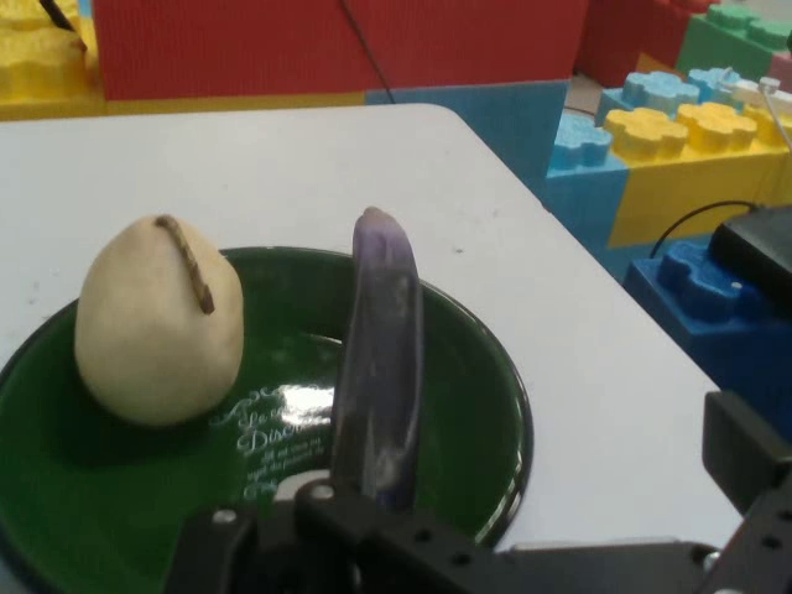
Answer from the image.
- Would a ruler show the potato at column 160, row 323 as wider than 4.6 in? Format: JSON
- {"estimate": false}
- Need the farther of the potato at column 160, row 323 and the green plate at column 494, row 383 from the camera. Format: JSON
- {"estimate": "green plate"}
